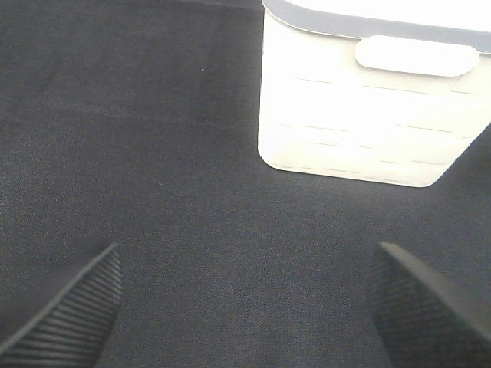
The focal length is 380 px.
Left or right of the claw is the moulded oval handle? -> right
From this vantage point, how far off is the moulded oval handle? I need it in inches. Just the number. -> 11.5
